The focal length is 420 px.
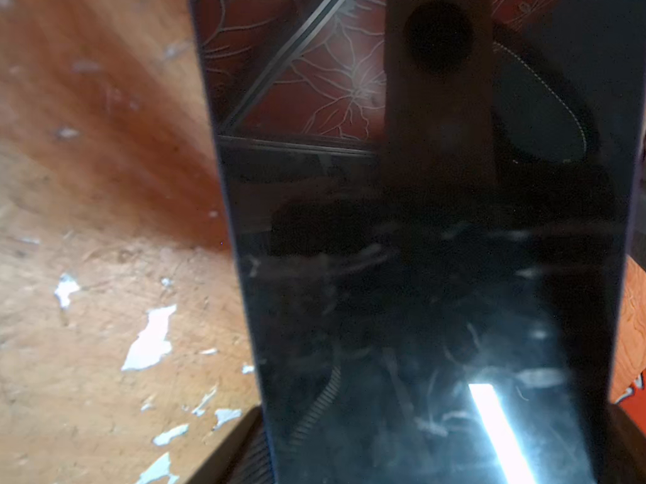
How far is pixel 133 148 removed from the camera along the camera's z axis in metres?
0.090

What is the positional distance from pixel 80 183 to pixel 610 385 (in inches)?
4.17

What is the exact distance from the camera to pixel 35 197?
0.296 ft

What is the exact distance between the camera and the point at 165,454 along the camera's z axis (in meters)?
0.152

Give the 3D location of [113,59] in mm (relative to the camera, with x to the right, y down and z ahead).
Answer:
(-34, -30, 80)

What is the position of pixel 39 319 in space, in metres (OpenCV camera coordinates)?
(-0.055, 0.013, 0.106)

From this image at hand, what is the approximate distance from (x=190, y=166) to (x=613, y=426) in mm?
100

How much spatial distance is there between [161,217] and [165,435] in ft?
0.241

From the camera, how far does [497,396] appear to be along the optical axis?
0.079 metres

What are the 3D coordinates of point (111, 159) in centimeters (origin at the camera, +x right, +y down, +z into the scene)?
(-3.8, -1.5, 9.0)

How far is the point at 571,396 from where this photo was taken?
7.5 centimetres

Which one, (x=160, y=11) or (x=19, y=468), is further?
(x=19, y=468)

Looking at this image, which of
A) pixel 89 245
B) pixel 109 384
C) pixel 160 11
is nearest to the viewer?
pixel 160 11

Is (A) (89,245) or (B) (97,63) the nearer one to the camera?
(B) (97,63)

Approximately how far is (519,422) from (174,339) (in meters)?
0.087

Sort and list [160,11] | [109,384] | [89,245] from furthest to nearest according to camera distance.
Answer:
[109,384], [89,245], [160,11]

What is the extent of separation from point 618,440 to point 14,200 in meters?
0.118

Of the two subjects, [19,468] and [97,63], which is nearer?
[97,63]

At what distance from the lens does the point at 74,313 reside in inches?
4.27

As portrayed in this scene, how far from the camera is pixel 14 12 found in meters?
0.072

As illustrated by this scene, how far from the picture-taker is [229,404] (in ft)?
0.497

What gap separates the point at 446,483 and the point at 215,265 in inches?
2.78

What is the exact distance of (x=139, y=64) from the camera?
0.082 meters
